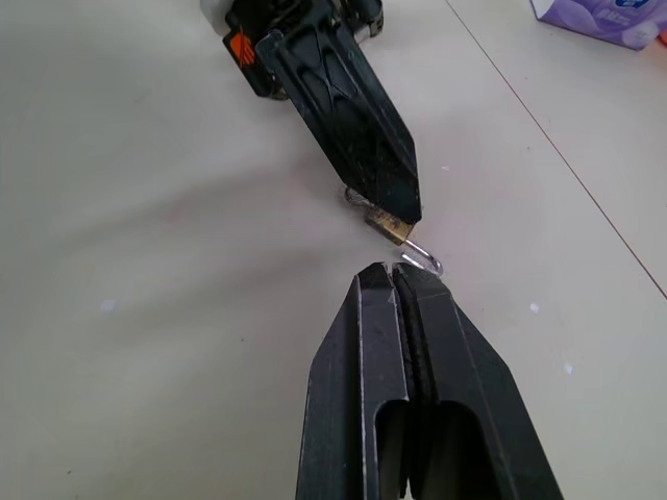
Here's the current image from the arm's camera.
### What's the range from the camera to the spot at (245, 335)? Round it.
Around 15 cm.

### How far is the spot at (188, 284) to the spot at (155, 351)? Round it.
Around 3 cm.

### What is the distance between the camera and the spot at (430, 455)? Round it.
Around 6 cm.

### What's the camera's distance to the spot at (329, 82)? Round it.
Around 14 cm.

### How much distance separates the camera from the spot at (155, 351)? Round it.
Around 14 cm.

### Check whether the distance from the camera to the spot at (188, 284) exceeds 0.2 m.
No.

